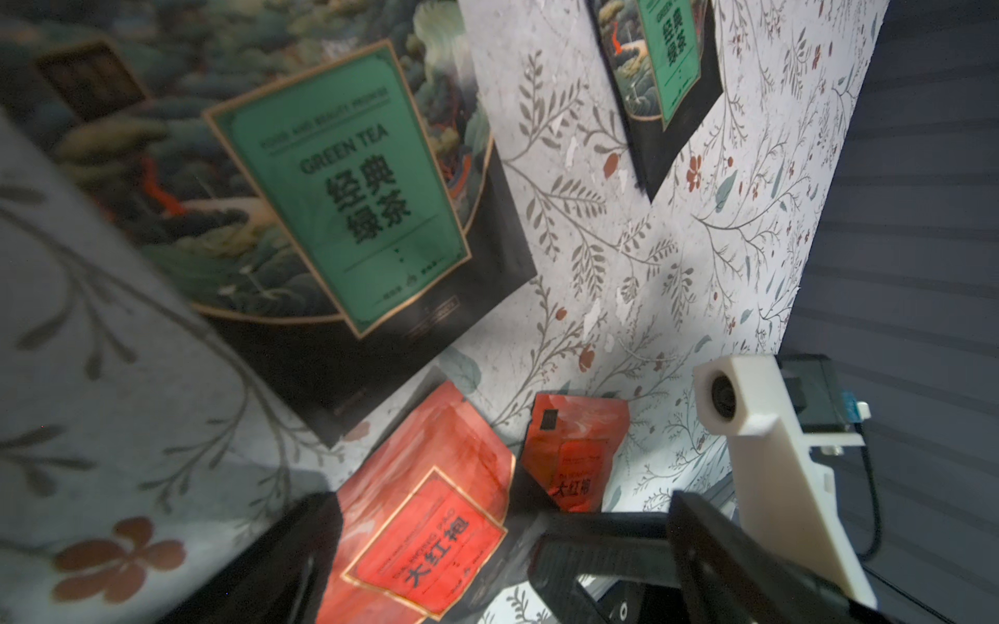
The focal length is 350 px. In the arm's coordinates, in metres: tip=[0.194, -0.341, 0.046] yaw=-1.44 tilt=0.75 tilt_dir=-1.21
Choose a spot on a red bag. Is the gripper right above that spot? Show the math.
Red bag: at (577, 430)
Where the gripper would land: (446, 459)
Error right in the image ≈ 0.073 m
Error up in the image ≈ -0.024 m, after correcting for the viewing angle (in raw pixels, the point is above the landing spot)
Image right, in the arm's axes = (cos(yaw), sin(yaw)) = (cos(-1.44), sin(-1.44)) = (0.130, -0.991)
Image up, in the arm's axes = (-sin(yaw), cos(yaw)) = (0.991, 0.130)
Move = error right * image right + error up * image up = 0.073 * (0.130, -0.991) + (-0.024) * (0.991, 0.130) = (-0.014, -0.075) m
Target = tip + move = (0.194, -0.341) + (-0.014, -0.075) = (0.180, -0.416) m
Length of the move = sqrt((-0.014)^2 + (-0.075)^2) = 0.076 m
Lined up (within 0.02 m)? 0.076 >= 0.02, so no
